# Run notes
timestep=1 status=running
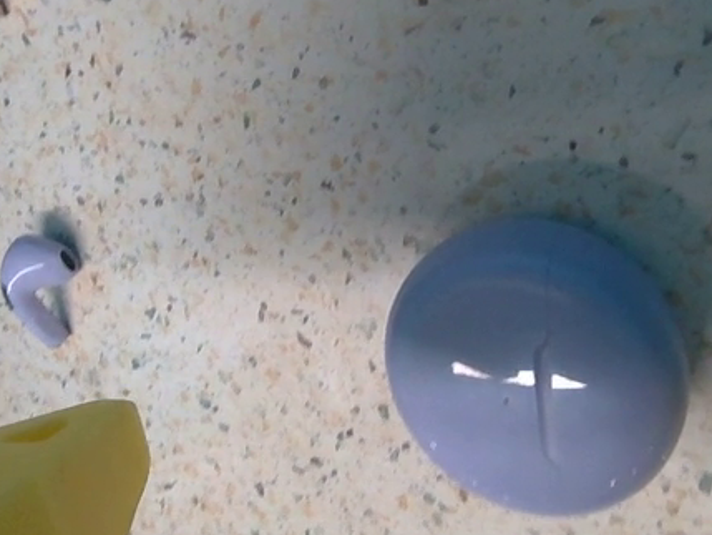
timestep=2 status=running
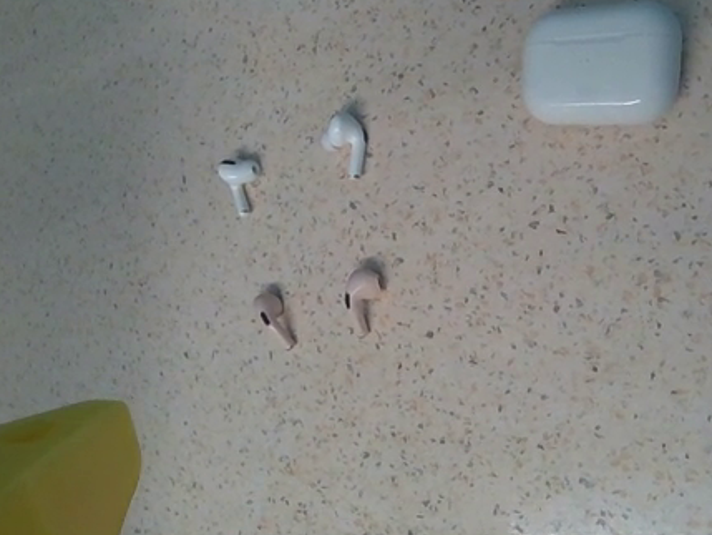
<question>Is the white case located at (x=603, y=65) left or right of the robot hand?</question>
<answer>right</answer>
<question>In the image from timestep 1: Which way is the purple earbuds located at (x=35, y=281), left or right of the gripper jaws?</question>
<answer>left</answer>
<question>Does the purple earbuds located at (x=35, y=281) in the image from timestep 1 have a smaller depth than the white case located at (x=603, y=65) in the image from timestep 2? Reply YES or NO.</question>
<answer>YES.</answer>
